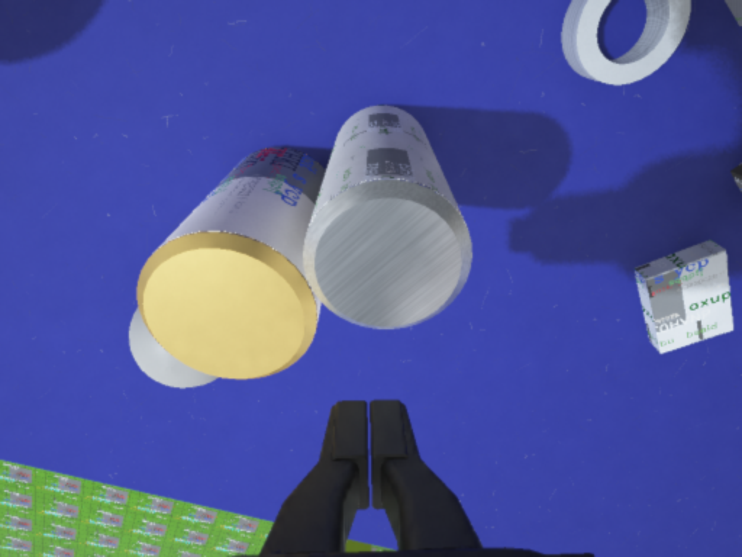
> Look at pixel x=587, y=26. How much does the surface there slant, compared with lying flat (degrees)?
1°
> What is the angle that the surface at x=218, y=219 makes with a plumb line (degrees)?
0°
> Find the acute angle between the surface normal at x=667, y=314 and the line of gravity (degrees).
0°
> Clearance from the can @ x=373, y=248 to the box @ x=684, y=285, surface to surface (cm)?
15.5 cm
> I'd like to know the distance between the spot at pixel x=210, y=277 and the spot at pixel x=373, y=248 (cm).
6.0 cm
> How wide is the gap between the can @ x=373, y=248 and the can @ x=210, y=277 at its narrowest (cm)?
0.5 cm
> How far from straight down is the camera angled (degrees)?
31°
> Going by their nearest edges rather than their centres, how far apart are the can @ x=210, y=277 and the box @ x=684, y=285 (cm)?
19.6 cm
